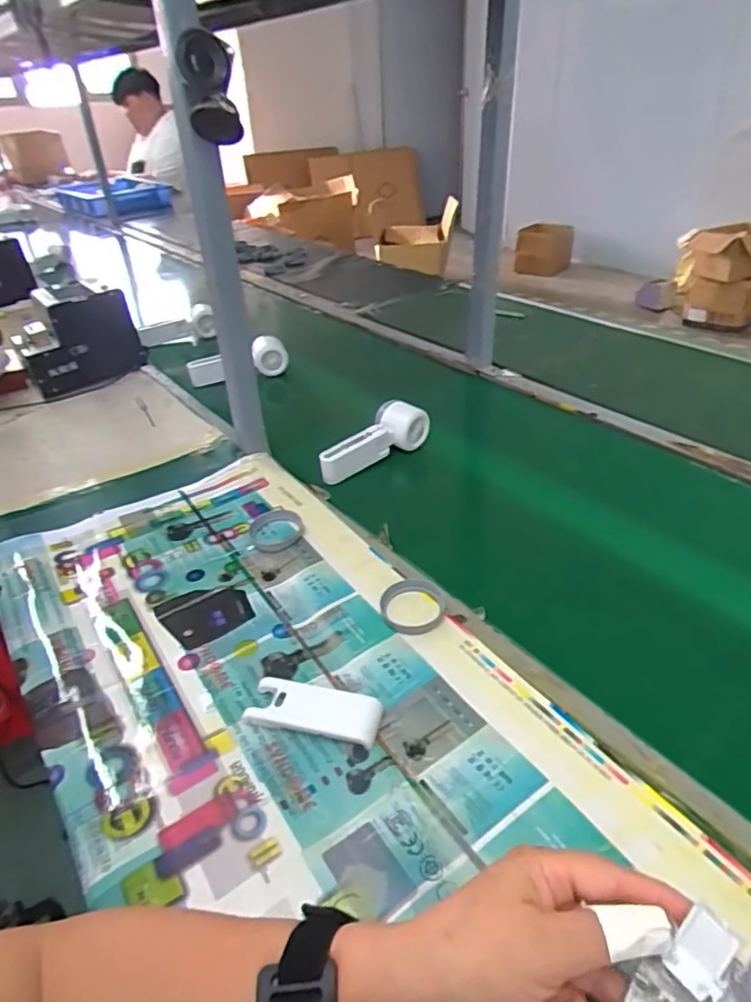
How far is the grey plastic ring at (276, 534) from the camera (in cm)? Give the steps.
Endpoints: (248, 531), (304, 531)
True size ≈ 6.2 cm
Size in the image = 304 − 248 = 56 px
Focal length ≈ 610 px
Distance from the camera = focal length × true size ÷ size in the image = 610 × 6.2 ÷ 56 = 67.5 cm
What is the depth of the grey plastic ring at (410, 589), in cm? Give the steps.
Endpoints: (379, 607), (447, 607)
True size ≈ 6.3 cm
Size in the image = 447 − 379 = 68 px
Distance from the camera = focal length × true size ÷ size in the image = 610 × 6.3 ÷ 68 = 56.5 cm
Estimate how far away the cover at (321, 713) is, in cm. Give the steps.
Endpoints: (245, 710), (376, 738)
True size ≈ 10.4 cm
Size in the image = √((376 − 245)² + (738 − 710)²) = 134 px
Distance from the camera = focal length × true size ÷ size in the image = 610 × 10.4 ÷ 134 = 47.3 cm
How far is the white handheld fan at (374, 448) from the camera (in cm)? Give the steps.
Endpoints: (318, 462), (428, 414)
True size ≈ 15.5 cm
Size in the image = √((428 − 318)² + (462 − 414)²) = 120 px
Distance from the camera = focal length × true size ÷ size in the image = 610 × 15.5 ÷ 120 = 78.8 cm
